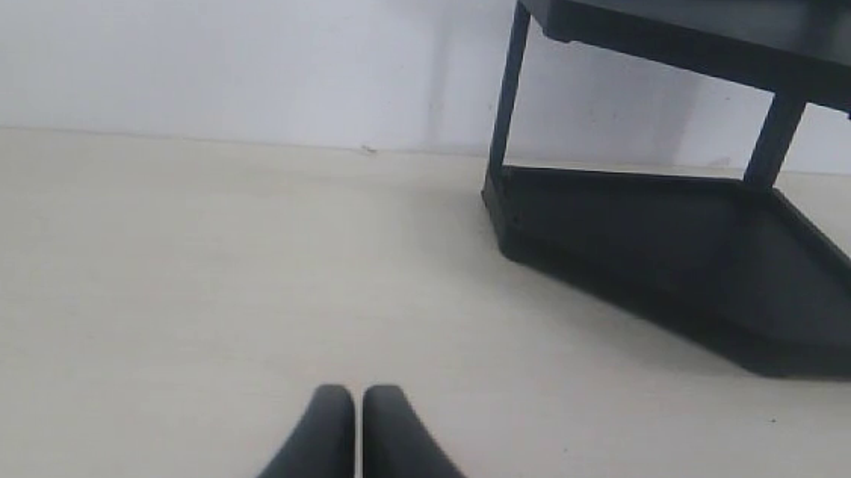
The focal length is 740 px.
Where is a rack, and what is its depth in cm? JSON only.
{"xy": [718, 260], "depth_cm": 52.0}
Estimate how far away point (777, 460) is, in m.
0.383
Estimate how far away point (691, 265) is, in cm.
51.0
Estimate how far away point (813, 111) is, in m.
0.668
